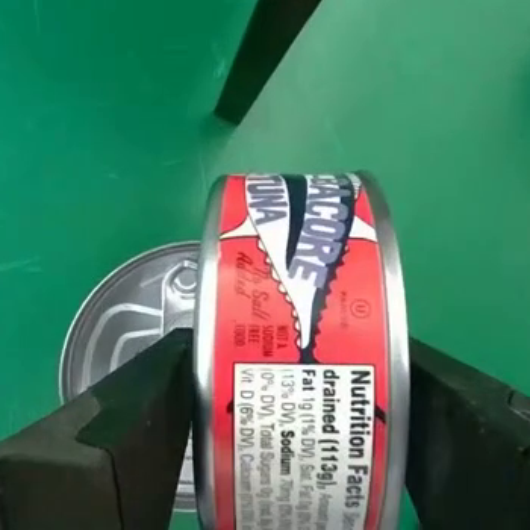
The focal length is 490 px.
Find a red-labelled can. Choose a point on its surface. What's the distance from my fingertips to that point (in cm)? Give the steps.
Where the fingertips would meet: at (286, 348), depth ≈ 11.0 cm
Red-labelled can: at (300, 349), depth ≈ 7.6 cm
Forward = object depth - fingertip depth = 7.6 - 11.0 = -3.4 cm
Right of the fingertips ≈ -0.1 cm
Down from the fingertips ≈ -0.6 cm
Straight-line distance = √(forward² + right² + down²) = √((-3.4)² + (-0.1)² + (-0.6)²) = 3.5 cm
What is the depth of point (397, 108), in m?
0.198
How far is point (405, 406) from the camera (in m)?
0.076
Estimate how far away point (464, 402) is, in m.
0.070
